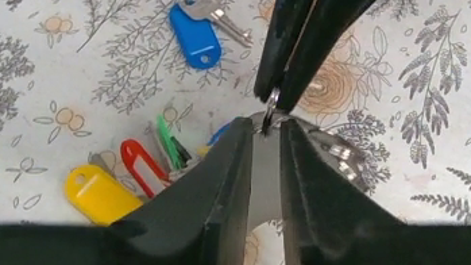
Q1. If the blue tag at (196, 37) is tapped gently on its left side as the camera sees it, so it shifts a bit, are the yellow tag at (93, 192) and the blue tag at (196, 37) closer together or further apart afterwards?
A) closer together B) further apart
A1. B

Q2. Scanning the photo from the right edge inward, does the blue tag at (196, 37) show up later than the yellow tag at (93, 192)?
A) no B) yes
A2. A

